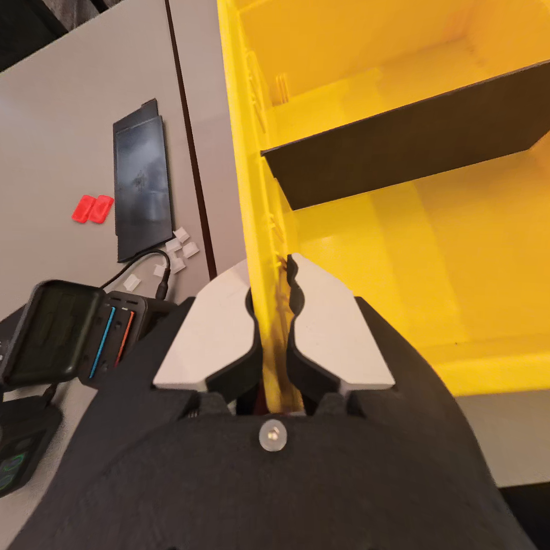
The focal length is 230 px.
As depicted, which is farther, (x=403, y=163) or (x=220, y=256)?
(x=220, y=256)

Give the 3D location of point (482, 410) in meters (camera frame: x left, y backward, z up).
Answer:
(-0.132, -0.146, -0.086)

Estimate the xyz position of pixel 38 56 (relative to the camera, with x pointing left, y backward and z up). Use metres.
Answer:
(0.443, -0.432, 0.409)

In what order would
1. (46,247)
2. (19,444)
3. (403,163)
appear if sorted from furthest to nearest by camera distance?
(46,247) → (19,444) → (403,163)

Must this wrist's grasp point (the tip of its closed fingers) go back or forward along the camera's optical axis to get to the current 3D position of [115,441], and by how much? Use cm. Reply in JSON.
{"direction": "back", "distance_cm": 9.1}

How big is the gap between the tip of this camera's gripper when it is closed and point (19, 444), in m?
0.28

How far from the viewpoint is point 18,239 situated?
31.9 cm

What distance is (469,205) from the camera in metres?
0.17

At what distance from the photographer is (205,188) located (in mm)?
248

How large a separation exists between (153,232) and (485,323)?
306mm

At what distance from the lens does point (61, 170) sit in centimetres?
33.4

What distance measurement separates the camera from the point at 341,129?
0.442 ft

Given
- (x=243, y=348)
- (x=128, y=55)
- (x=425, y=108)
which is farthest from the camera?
(x=128, y=55)

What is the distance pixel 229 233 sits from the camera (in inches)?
8.92

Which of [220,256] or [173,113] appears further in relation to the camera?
[173,113]

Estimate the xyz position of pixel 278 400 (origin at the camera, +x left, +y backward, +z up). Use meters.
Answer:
(-0.001, -0.097, -0.052)

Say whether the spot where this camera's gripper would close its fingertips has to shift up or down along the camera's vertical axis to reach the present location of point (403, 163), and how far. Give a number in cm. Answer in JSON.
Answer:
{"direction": "up", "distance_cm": 7.1}

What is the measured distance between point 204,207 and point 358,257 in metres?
0.17

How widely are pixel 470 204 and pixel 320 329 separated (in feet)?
0.58

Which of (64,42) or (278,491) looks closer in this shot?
(278,491)

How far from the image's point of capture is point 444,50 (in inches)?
8.17

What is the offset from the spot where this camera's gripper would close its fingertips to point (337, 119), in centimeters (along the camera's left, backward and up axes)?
(-5.9, -7.7, 13.8)

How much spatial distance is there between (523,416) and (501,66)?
9.88 inches

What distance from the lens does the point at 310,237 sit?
7.76 inches

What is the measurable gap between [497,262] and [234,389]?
19.4cm

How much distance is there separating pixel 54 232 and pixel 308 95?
14.06 inches

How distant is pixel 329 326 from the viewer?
80 millimetres
